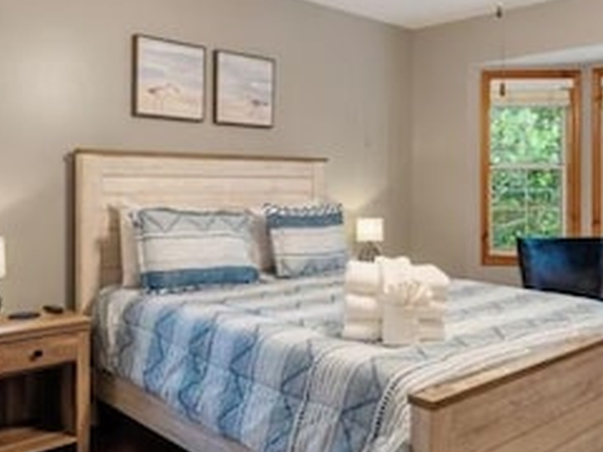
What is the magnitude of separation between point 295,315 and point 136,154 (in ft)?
4.91

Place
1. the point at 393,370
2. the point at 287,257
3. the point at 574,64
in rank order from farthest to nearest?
the point at 574,64 → the point at 287,257 → the point at 393,370

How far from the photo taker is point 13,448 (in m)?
2.92

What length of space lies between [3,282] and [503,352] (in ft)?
7.83

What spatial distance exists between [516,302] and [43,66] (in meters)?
2.56

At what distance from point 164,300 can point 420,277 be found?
1308mm

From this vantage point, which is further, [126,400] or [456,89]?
[456,89]

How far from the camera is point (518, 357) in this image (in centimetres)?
209

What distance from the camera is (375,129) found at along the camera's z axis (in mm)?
5046

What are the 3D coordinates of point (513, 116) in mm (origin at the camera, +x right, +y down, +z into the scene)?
(1639, -848, 4976)

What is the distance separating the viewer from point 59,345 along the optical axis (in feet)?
9.78

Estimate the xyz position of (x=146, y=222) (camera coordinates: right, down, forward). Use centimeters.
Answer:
(-75, -3, 329)

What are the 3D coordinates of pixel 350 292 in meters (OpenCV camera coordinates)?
(0.18, 0.23, 2.30)

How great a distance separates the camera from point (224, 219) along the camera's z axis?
3.54 m

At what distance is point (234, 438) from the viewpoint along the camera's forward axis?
7.63 ft

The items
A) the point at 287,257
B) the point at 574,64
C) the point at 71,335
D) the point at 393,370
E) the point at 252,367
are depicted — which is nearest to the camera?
the point at 393,370

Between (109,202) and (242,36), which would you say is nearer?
(109,202)

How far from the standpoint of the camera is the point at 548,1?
441 cm

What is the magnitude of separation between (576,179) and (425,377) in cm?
348

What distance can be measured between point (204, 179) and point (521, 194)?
8.20ft

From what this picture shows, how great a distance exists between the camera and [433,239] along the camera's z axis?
5.22 meters

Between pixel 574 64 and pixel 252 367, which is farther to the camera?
pixel 574 64

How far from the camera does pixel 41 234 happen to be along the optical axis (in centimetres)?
337
